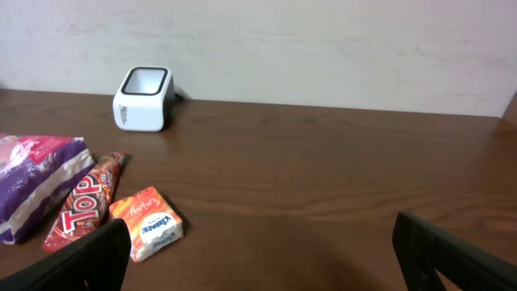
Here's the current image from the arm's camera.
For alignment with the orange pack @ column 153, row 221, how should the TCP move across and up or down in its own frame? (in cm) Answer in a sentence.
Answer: Move the gripper 10.3cm to the left and 10.8cm down.
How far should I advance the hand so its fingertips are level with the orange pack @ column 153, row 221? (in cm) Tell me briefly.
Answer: Still 13.4cm.
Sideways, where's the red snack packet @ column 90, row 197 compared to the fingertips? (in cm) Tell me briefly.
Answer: From here, 19.5cm to the left.
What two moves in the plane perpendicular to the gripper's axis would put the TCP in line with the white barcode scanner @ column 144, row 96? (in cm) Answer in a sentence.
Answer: Shift 19.9cm to the left and 4.3cm down.
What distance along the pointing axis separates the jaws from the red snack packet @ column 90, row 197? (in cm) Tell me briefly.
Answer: Around 17.9cm forward.
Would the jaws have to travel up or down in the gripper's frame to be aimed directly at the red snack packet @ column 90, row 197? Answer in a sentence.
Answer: You'd move down.
